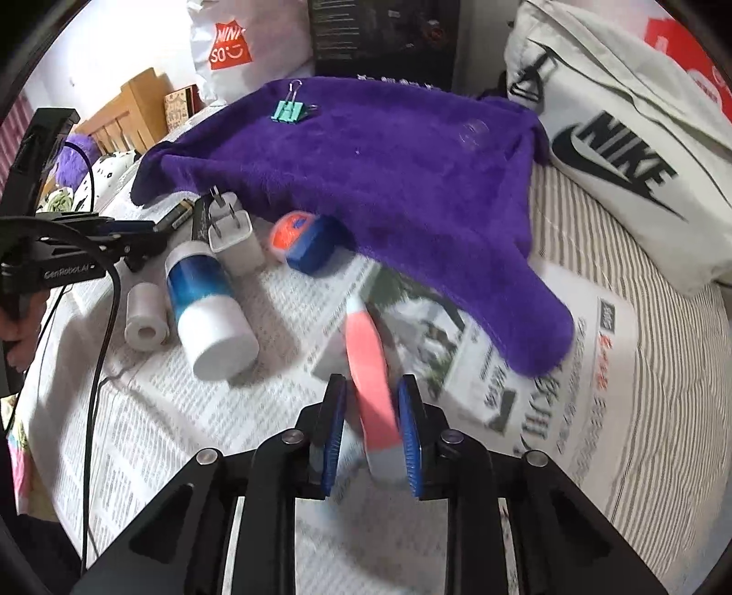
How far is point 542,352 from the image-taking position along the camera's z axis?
0.112 meters

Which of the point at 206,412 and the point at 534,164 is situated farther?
the point at 534,164

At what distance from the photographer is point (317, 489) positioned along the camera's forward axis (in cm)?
6.1

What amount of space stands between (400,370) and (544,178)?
22.6 centimetres

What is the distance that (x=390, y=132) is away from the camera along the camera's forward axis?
226 millimetres

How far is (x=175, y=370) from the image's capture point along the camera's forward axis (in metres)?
0.129

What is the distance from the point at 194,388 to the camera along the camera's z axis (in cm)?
12.5

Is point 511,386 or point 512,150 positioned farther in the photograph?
point 512,150

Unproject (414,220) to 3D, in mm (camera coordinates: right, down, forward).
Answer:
(20, -42, 126)

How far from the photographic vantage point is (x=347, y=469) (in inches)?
4.23

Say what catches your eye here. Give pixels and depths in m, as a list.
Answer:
- white roll (144,316): 0.118 m
- round blue tin (304,243): 0.144 m
- pink tube (368,380): 0.114 m

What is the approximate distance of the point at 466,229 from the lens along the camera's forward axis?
0.396 feet

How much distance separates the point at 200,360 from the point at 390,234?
0.109m

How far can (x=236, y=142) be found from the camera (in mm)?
243

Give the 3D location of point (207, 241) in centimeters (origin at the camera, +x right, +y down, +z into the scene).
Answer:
(-11.1, -4.7, 16.2)

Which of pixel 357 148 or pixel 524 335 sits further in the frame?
pixel 357 148

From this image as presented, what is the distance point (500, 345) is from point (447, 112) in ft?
0.788

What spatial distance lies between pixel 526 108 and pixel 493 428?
0.904 ft
